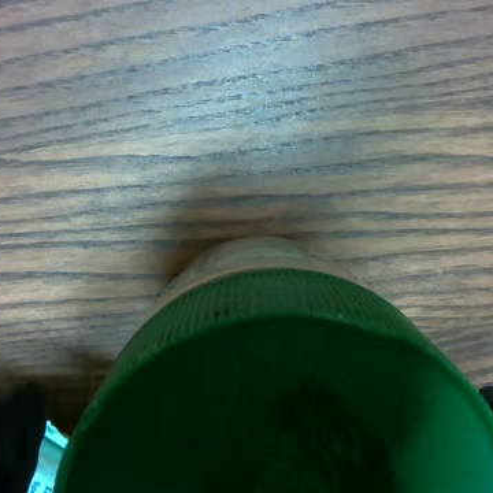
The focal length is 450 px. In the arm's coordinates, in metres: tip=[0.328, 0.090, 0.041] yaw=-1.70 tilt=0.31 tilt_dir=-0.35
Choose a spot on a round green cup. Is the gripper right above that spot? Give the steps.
Round green cup: pixel (281, 389)
Going straight down, the gripper lands at: (249, 334)
Error right in the picture ≈ 0.000 m
Error up in the picture ≈ 0.021 m (measured in the arm's xy plane; from this camera angle, the point appears below the landing spot)
Picture right, in the arm's axes = (cos(yaw), sin(yaw)) = (cos(-1.70), sin(-1.70)) = (-0.129, -0.992)
Picture up, in the arm's axes = (-sin(yaw), cos(yaw)) = (0.992, -0.129)
Move = error right · picture right + error up · picture up = 0.000 · (-0.129, -0.992) + 0.021 · (0.992, -0.129) = (0.021, -0.003) m
Target = tip + move = (0.328, 0.090) + (0.021, -0.003) = (0.349, 0.087) m
Distance to move = √(0.021² + (-0.003)²) = 0.021 m
Lined up (within 0.02 m)? 0.021 ≥ 0.02, so no
